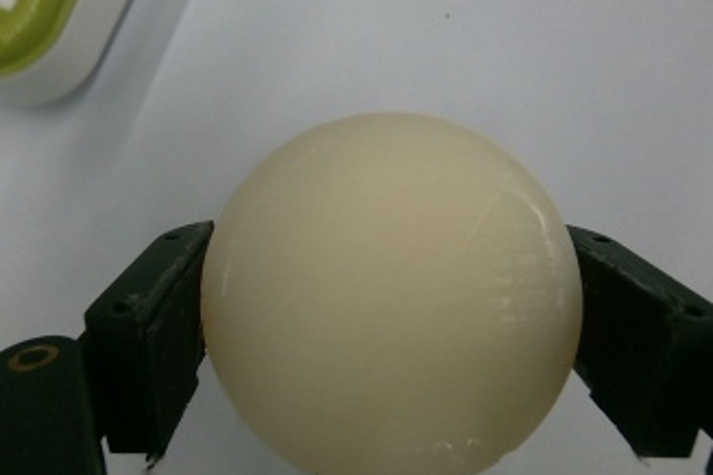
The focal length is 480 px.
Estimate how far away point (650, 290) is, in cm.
7.0
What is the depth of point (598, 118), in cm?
14.9
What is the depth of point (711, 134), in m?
0.150
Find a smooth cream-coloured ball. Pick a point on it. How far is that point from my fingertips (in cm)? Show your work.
Where the fingertips would meet: at (378, 253), depth ≈ 11.4 cm
Smooth cream-coloured ball: at (393, 286), depth ≈ 7.5 cm
Forward = object depth − fingertip depth = 7.5 − 11.4 = -3.9 cm
Right of the fingertips ≈ -0.1 cm
Down from the fingertips ≈ 0.3 cm
Distance = √(forward² + right² + down²) = √((-3.9)² + (-0.1)² + 0.3²) = 3.9 cm
